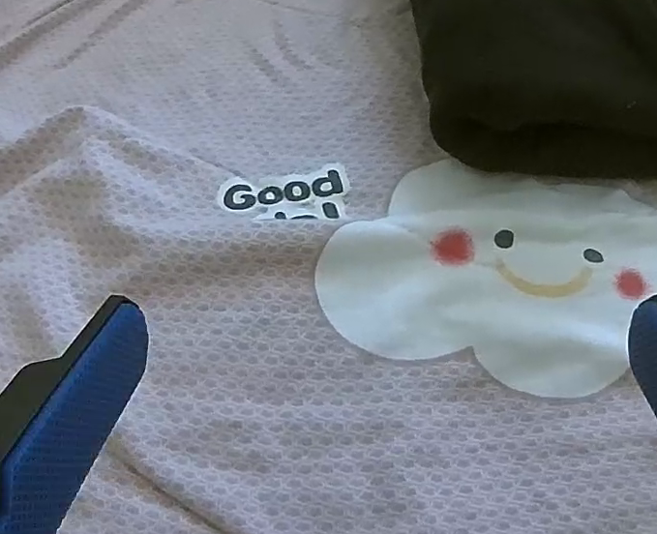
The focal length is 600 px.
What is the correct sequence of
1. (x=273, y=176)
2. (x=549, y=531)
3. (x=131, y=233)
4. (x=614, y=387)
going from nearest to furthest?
1. (x=549, y=531)
2. (x=614, y=387)
3. (x=131, y=233)
4. (x=273, y=176)

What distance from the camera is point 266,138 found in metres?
0.241

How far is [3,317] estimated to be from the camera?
190 millimetres

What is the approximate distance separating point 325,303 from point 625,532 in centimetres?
12.0

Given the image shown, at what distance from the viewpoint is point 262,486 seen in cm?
16.5

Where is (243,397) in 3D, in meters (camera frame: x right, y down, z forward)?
(-0.026, 0.040, 0.180)

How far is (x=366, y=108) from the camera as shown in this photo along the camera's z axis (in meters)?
0.250

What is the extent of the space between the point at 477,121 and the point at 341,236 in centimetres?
7.7

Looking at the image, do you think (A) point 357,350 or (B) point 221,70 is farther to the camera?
(B) point 221,70

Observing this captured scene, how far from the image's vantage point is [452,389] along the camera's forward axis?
0.179 m

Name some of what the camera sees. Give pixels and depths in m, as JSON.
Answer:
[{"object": "mauve printed bedspread", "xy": [94, 126], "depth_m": 0.237}, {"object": "black garment", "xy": [589, 29], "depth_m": 0.221}]

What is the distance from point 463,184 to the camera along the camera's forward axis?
0.731 feet

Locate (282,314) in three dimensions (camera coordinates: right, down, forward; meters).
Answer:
(-0.015, 0.016, 0.193)

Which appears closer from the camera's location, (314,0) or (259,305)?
(259,305)

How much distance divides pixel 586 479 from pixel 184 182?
176mm

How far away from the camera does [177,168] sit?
0.229m

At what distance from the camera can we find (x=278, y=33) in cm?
27.6
